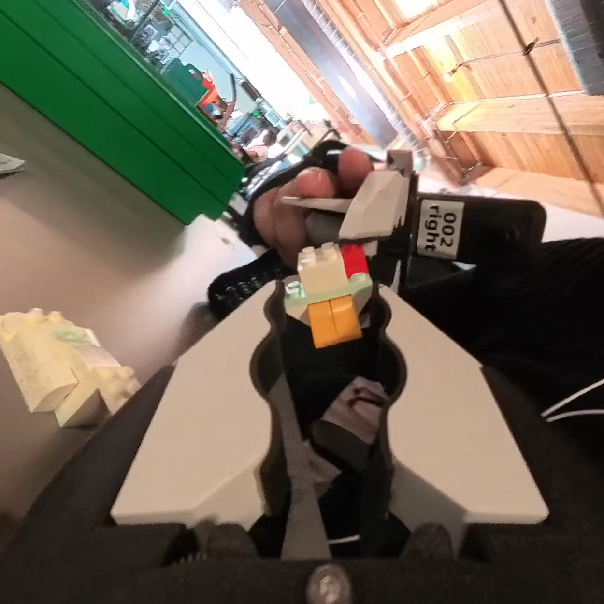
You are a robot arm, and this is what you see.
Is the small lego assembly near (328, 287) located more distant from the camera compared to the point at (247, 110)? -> Nope
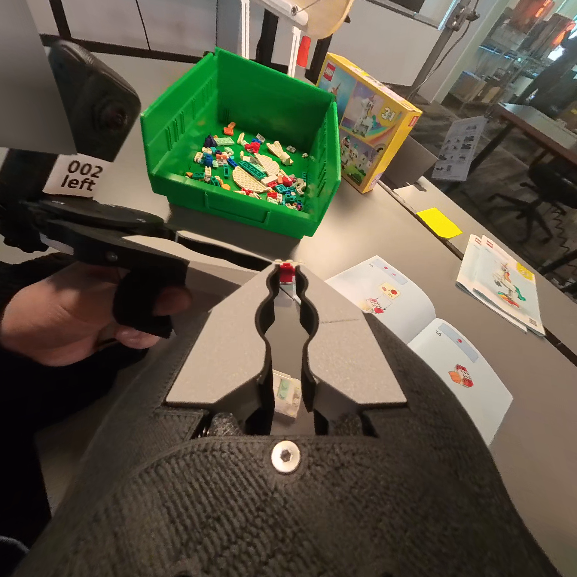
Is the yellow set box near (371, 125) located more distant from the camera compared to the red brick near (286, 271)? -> Yep
